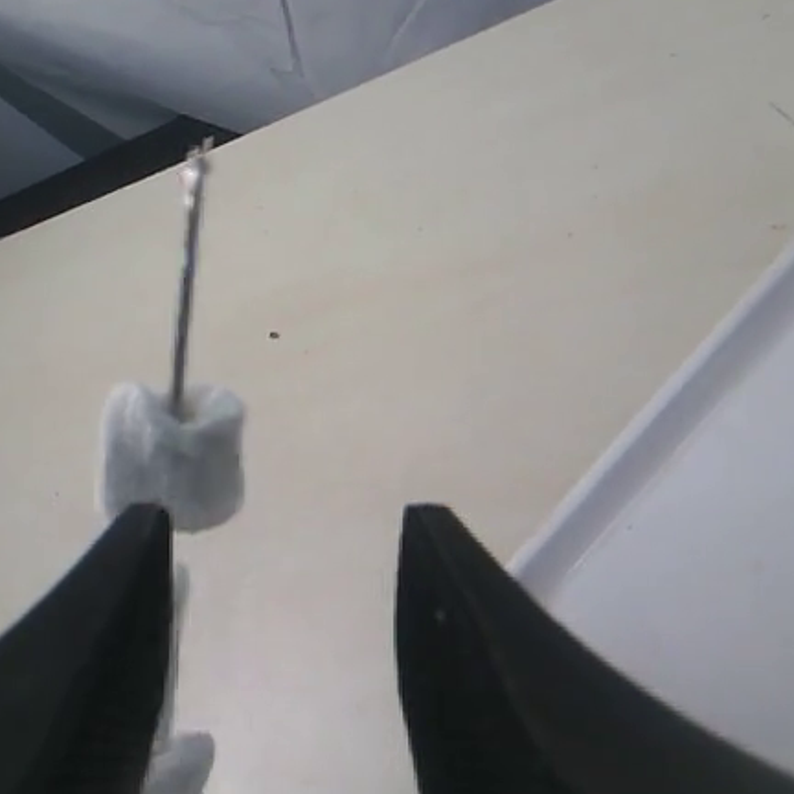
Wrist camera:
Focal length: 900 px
Input: Need the left-right offset of the white tray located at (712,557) wrt the fingertips.
(a) left 14.9 cm
(b) right 14.9 cm
Output: (b) right 14.9 cm
Input: With 8 cm more along my pointing direction, would I still be short of the white tray?
(a) No
(b) Yes
Output: (b) Yes
